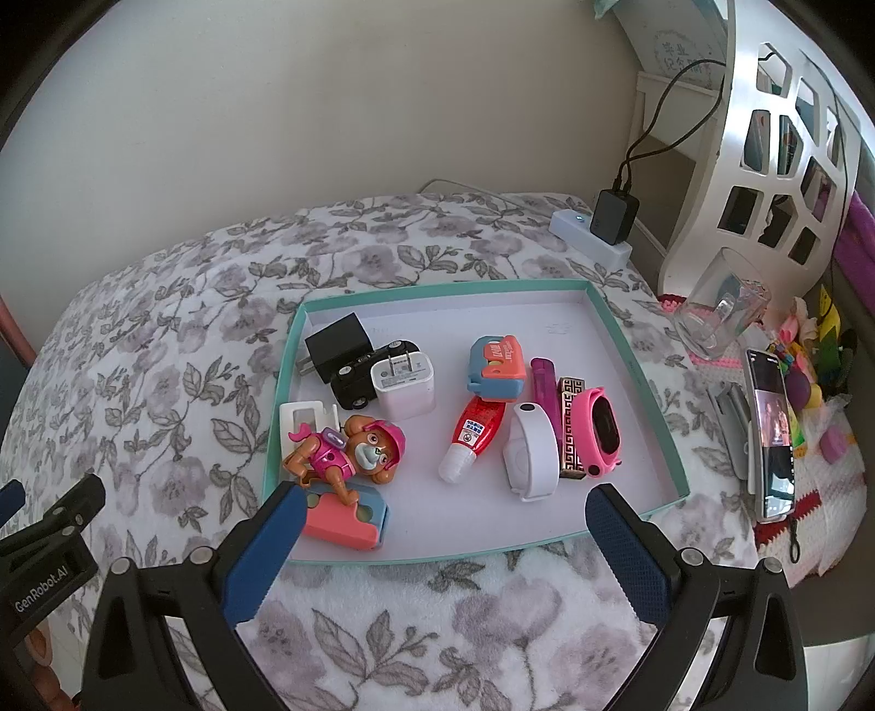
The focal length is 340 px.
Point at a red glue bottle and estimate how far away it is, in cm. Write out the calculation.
Position in the image: (478, 423)
Opposite edges: (452, 482), (488, 401)
Size in pixels = √((488 − 452)² + (482 − 401)²) = 89 px
Real size ≈ 6.3 cm
Depth = focal length × real size ÷ size in pixels = 340 × 6.3 ÷ 89 = 24.1 cm
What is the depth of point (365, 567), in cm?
19.5
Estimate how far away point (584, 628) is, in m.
0.164
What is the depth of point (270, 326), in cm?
32.7
